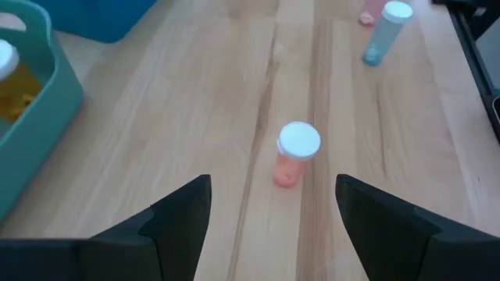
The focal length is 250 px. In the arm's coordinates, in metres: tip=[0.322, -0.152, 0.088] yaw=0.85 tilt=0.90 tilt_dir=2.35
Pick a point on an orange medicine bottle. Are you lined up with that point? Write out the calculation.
Orange medicine bottle: pixel (19, 84)
Where the gripper would land if lowered vertically: (256, 234)
Offset right in the image ~ -0.184 m
Offset up in the image ~ 0.098 m
Image right, in the arm's axes = (cos(yaw), sin(yaw)) = (cos(0.85), sin(0.85)) = (0.660, 0.751)
Image up, in the arm's axes = (-sin(yaw), cos(yaw)) = (-0.751, 0.660)
Move = offset right * image right + offset up * image up = -0.184 * (0.660, 0.751) + 0.098 * (-0.751, 0.660) = (-0.195, -0.074) m
Target = tip + move = (0.322, -0.152) + (-0.195, -0.074) = (0.127, -0.226) m
Length of the move = sqrt((-0.195)**2 + (-0.074)**2) = 0.209 m
Lined up (within 0.02 m)? 0.209 >= 0.02, so no
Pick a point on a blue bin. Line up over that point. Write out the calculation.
Blue bin: pixel (99, 19)
Where the gripper would land if lowered vertically: (256, 234)
Offset right in the image ~ -0.165 m
Offset up in the image ~ 0.206 m
Image right, in the arm's axes = (cos(yaw), sin(yaw)) = (cos(0.85), sin(0.85)) = (0.660, 0.751)
Image up, in the arm's axes = (-sin(yaw), cos(yaw)) = (-0.751, 0.660)
Move = offset right * image right + offset up * image up = -0.165 * (0.660, 0.751) + 0.206 * (-0.751, 0.660) = (-0.264, 0.012) m
Target = tip + move = (0.322, -0.152) + (-0.264, 0.012) = (0.058, -0.140) m
Length of the move = sqrt((-0.264)**2 + 0.012**2) = 0.264 m
Lined up to begin with (within 0.02 m)? 0.264 >= 0.02, so no
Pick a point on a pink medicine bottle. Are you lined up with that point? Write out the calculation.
Pink medicine bottle: pixel (299, 140)
Where the gripper would land if lowered vertically: (256, 234)
Offset right in the image ~ 0.023 m
Offset up in the image ~ 0.044 m
Image right, in the arm's axes = (cos(yaw), sin(yaw)) = (cos(0.85), sin(0.85)) = (0.660, 0.751)
Image up, in the arm's axes = (-sin(yaw), cos(yaw)) = (-0.751, 0.660)
Move = offset right * image right + offset up * image up = 0.023 * (0.660, 0.751) + 0.044 * (-0.751, 0.660) = (-0.018, 0.046) m
Target = tip + move = (0.322, -0.152) + (-0.018, 0.046) = (0.304, -0.106) m
Length of the move = sqrt((-0.018)**2 + 0.046**2) = 0.049 m
Lined up (within 0.02 m)? 0.049 >= 0.02, so no
